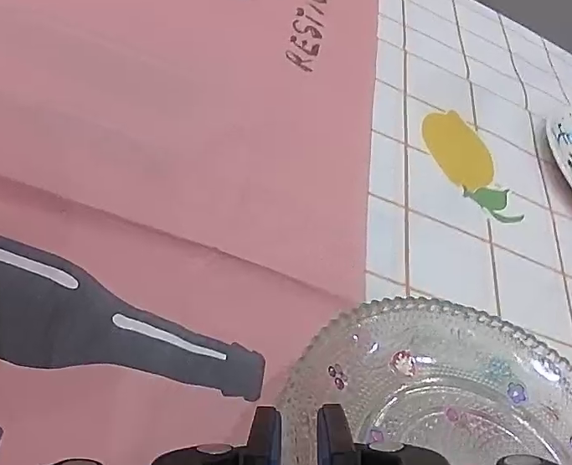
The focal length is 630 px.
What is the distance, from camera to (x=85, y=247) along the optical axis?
0.216 metres

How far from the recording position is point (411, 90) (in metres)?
0.367

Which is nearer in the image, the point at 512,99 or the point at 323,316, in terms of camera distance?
the point at 323,316

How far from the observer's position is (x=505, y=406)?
0.676 feet

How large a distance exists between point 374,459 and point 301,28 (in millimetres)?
304

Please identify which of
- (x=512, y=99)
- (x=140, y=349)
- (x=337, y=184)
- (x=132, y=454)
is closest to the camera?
(x=132, y=454)

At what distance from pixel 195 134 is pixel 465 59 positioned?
0.786 ft

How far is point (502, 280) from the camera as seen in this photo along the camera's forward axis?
0.954 ft

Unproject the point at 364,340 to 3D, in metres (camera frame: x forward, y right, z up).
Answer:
(0.200, 0.025, -0.035)

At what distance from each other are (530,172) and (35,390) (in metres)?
0.306

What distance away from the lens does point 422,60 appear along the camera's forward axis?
0.394 m

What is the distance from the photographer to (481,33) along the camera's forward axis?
1.545 feet

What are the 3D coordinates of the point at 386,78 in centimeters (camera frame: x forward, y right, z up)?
(36.2, 5.9, 9.2)

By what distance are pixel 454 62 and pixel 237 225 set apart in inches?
9.48

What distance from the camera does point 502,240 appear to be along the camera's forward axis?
31.0 cm

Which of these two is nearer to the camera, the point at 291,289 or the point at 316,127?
the point at 291,289

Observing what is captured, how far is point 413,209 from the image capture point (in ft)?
0.977
